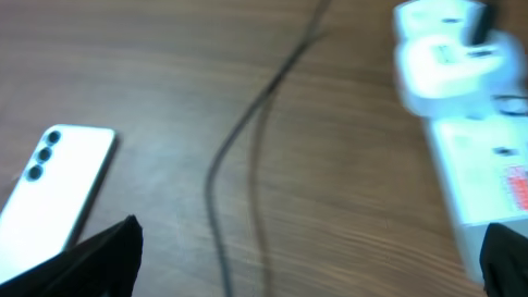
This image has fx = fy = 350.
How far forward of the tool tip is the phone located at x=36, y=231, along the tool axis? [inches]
5
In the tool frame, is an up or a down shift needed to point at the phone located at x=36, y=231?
down
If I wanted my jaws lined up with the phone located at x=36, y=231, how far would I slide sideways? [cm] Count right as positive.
-21
